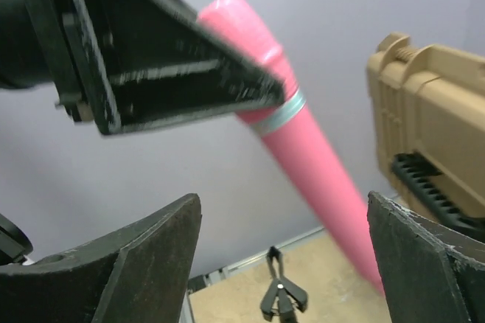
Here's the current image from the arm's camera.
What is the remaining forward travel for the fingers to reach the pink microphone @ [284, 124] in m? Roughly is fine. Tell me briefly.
It's 0.05 m.
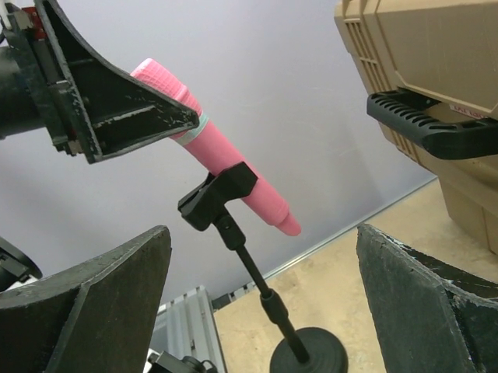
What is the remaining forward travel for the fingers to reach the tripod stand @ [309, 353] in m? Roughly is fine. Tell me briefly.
It's 0.07 m.
